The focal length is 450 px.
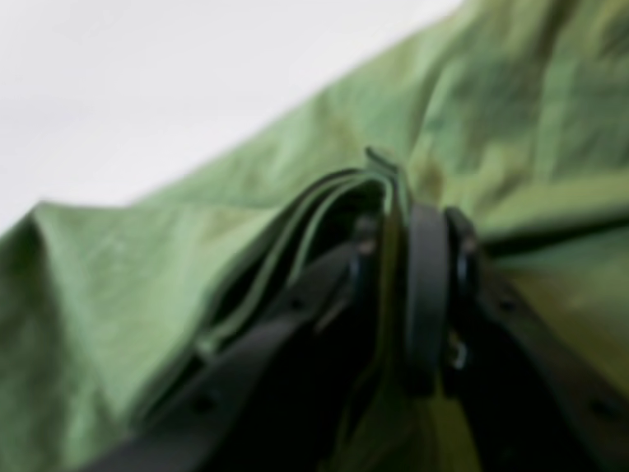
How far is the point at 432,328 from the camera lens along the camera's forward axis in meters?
0.10

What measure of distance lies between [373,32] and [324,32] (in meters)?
0.03

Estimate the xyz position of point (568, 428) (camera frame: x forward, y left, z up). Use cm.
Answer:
(5.3, -3.4, -2.6)

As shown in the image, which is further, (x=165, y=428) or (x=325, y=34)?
(x=325, y=34)

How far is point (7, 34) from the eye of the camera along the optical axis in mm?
276

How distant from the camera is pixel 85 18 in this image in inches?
10.67

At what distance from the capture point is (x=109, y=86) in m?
0.24

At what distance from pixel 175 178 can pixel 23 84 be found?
0.10m

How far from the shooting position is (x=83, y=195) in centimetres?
21.8

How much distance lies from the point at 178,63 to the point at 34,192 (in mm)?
88

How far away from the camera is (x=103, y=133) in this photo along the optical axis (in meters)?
0.23

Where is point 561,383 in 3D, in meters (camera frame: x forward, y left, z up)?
(0.060, -0.037, -0.022)

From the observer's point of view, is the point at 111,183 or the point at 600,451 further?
the point at 111,183

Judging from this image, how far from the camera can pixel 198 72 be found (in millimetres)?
239

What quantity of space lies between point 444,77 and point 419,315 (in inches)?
4.96

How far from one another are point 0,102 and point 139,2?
8.6 centimetres

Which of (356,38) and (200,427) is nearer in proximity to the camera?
(200,427)

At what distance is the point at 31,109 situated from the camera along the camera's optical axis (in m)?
0.25

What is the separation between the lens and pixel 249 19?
9.85 inches

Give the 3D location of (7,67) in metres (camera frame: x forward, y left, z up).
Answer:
(0.264, 0.151, 0.084)

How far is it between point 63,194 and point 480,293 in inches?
7.71
